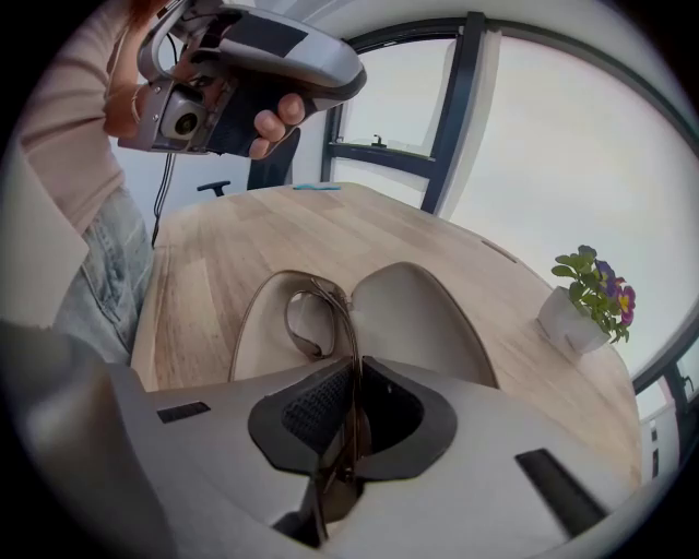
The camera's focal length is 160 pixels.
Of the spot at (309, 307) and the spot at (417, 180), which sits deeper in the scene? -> the spot at (417, 180)
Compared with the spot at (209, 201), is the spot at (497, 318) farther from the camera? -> no
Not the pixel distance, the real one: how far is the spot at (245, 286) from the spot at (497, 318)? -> about 334 mm
